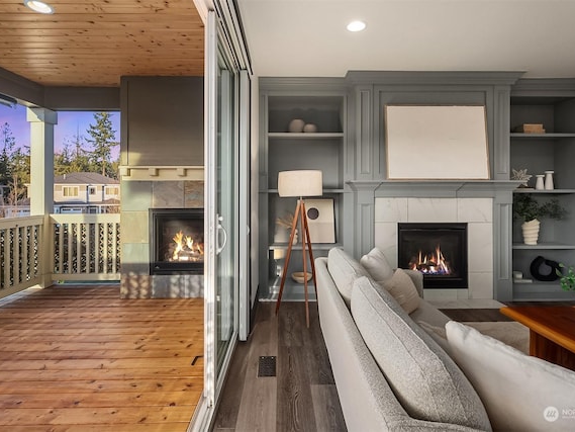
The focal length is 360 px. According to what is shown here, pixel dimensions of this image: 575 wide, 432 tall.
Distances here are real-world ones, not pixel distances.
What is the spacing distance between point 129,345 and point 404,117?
3490mm

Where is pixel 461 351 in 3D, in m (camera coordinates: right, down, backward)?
(0.51, 0.40, -1.05)

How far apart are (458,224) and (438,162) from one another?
2.42ft

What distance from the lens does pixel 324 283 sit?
7.07 feet

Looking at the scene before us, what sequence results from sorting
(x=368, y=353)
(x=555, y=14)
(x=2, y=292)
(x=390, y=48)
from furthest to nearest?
(x=2, y=292), (x=390, y=48), (x=555, y=14), (x=368, y=353)

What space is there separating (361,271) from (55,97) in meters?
4.46

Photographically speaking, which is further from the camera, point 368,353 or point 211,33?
point 211,33

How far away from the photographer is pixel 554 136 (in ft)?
13.4

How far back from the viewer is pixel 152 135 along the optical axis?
13.6 ft

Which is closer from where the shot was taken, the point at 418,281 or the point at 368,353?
the point at 368,353

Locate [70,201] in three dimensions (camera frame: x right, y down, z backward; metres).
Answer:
(-2.81, -0.18, -4.73)

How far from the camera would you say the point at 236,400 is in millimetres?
2079

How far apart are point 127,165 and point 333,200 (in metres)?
2.45

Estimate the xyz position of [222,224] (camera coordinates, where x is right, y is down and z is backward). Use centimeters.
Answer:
(-42, 5, -237)

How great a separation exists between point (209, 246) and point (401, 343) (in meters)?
1.10

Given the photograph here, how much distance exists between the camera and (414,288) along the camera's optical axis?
2454 mm

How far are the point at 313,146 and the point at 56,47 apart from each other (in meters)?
2.82

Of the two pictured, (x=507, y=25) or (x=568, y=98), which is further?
(x=568, y=98)

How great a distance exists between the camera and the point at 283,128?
15.0 feet

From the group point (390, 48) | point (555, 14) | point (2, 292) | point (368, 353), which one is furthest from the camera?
point (2, 292)

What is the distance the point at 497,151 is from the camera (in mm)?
3989

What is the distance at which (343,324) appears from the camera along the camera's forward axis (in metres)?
1.44

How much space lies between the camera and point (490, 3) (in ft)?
8.40
